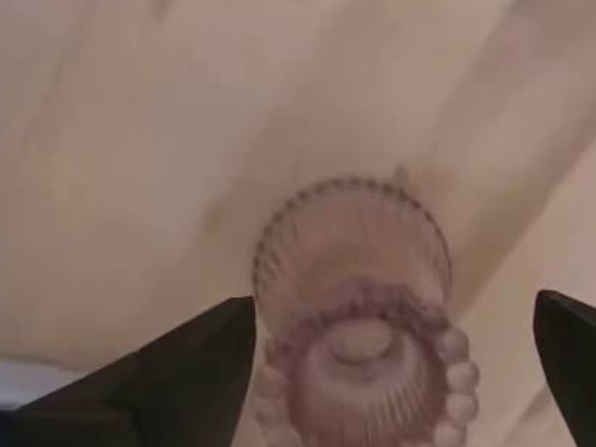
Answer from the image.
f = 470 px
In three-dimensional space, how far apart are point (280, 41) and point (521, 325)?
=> 13.1 cm
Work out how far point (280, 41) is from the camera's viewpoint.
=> 15.9 cm
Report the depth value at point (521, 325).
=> 16.3 cm
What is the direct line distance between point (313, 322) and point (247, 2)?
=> 12.2 cm
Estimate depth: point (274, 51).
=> 16.0 cm
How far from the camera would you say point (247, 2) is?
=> 15.9 cm
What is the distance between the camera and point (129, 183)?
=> 17.0 cm
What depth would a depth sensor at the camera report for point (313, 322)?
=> 7.9 cm
